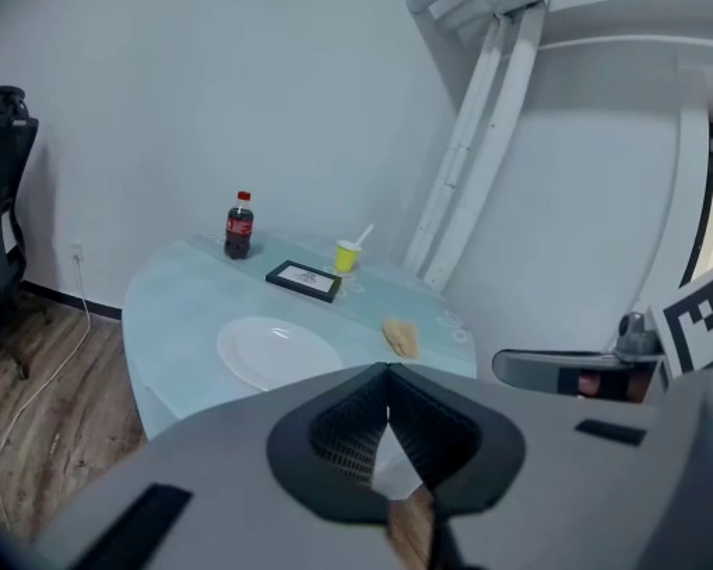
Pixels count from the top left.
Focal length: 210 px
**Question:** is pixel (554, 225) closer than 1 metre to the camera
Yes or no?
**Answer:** yes

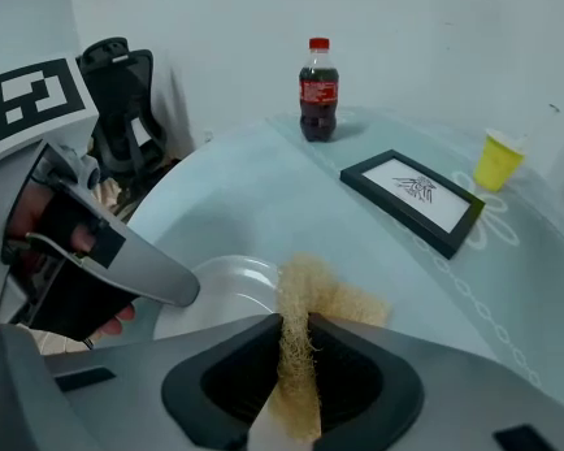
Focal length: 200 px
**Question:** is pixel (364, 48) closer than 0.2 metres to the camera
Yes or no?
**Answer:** no

